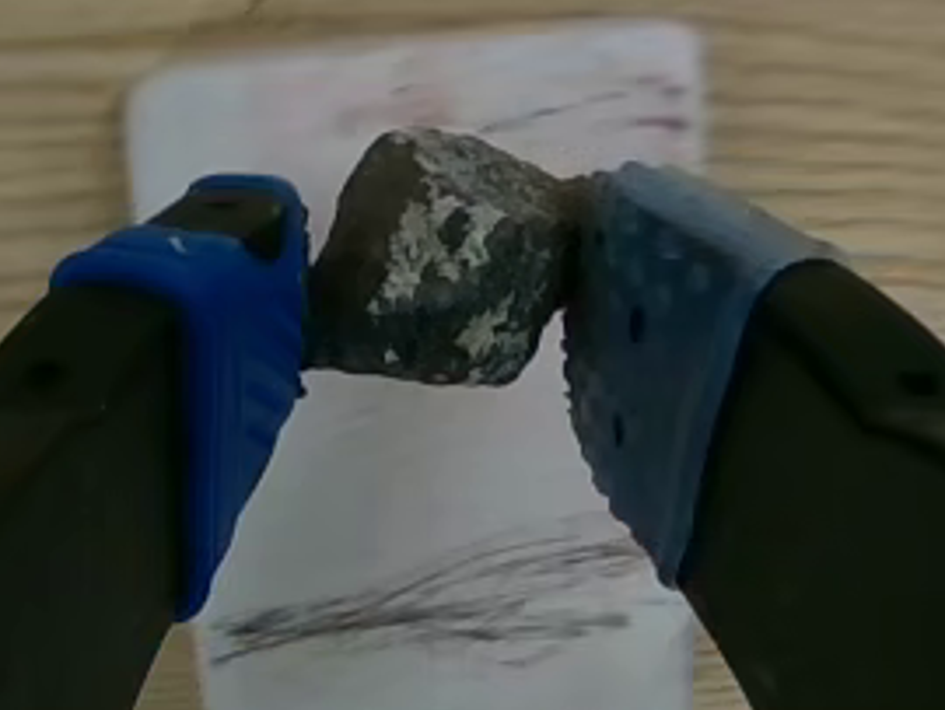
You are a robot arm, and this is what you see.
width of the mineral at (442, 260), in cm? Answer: 2.2
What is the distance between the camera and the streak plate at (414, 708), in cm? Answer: 17.2
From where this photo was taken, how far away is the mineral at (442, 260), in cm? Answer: 12.1
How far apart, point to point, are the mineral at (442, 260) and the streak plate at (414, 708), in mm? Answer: 77
